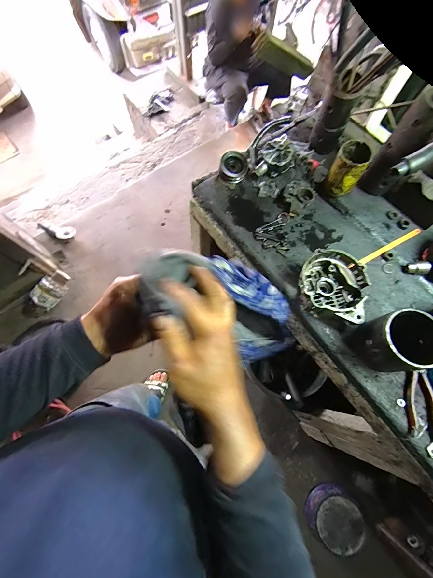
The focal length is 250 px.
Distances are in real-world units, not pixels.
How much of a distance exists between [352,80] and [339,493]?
146.4cm

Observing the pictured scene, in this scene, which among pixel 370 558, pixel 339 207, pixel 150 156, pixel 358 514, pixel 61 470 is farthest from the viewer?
pixel 150 156

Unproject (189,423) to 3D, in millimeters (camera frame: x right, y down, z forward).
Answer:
(-33, 166, 312)

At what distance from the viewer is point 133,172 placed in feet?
6.784

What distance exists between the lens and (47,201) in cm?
200.0

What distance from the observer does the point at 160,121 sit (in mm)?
2259

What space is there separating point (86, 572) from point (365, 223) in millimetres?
777

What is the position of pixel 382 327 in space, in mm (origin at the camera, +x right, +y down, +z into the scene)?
(310, 73, 474)

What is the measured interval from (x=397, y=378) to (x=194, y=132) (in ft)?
7.798

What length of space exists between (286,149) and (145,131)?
2.211 metres

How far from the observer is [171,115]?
2282 mm

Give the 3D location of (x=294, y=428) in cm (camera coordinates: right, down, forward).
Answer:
(38.0, 68.0, 123.2)

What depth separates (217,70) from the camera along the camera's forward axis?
1.808 m

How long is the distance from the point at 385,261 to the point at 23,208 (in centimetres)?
251.9

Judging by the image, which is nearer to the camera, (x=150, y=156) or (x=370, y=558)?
(x=370, y=558)

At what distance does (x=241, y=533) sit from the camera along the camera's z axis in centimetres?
24.1

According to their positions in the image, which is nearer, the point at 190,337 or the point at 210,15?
the point at 190,337

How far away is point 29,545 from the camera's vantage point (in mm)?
165

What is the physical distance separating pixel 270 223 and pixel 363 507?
4.019ft

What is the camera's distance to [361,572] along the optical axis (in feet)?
3.777

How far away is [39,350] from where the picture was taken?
298mm

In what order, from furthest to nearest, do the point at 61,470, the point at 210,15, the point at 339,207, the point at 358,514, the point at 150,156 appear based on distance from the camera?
the point at 150,156, the point at 210,15, the point at 358,514, the point at 339,207, the point at 61,470

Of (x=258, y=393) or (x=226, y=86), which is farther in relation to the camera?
(x=226, y=86)
